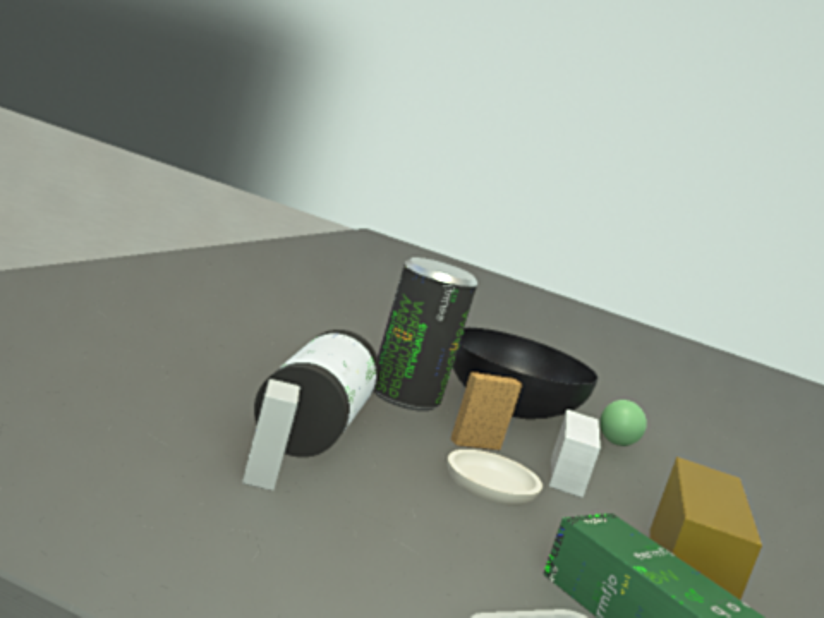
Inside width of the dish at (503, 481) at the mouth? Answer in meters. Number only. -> 0.064
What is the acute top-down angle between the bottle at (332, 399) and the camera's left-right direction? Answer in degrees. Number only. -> 81
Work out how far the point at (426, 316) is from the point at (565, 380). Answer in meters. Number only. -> 0.215
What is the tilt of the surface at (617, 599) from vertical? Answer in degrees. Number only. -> 0
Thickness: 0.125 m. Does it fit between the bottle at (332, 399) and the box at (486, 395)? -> No
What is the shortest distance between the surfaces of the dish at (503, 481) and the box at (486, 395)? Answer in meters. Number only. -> 0.033
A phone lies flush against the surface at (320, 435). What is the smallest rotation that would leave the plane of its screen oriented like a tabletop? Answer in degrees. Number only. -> 90
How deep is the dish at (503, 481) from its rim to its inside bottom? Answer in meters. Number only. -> 0.009
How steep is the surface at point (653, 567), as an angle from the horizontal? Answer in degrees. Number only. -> 0
